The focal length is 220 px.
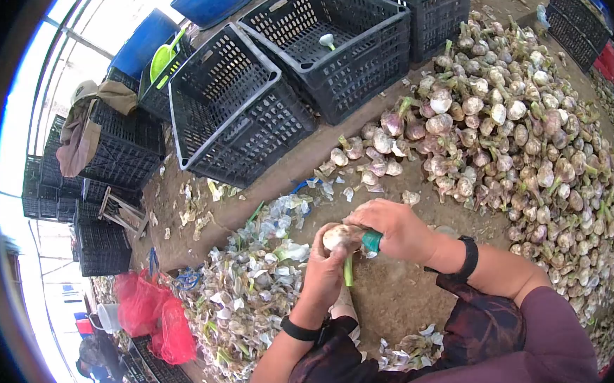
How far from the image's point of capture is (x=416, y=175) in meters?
0.580

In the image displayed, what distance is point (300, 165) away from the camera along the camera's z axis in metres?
0.614

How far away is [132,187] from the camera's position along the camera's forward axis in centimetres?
83.8

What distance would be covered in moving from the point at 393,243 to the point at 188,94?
0.781 metres

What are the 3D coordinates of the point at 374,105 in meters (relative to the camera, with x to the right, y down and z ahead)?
(0.190, -0.250, 0.565)

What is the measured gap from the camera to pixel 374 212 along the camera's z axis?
0.264 m

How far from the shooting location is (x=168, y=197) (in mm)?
768

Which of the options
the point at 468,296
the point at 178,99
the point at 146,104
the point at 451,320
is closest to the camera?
the point at 468,296

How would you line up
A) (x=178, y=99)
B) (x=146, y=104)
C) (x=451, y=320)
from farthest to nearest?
(x=146, y=104) → (x=178, y=99) → (x=451, y=320)

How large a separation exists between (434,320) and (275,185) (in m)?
0.639

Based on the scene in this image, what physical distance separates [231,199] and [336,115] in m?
0.388

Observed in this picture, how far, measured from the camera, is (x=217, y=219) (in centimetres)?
65.0

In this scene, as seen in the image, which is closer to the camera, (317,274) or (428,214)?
(317,274)

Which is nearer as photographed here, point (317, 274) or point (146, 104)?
point (317, 274)

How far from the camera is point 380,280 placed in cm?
56.4

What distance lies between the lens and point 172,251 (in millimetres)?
708

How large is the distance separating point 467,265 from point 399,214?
0.126 m

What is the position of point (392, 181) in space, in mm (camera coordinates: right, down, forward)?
(250, -30, 604)

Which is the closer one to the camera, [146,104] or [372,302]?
[372,302]

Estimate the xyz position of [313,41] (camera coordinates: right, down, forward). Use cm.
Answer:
(1.0, -52.6, 62.4)

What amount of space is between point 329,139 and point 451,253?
1.453 ft

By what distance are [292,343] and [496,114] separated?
632 mm

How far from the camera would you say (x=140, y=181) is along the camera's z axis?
839mm
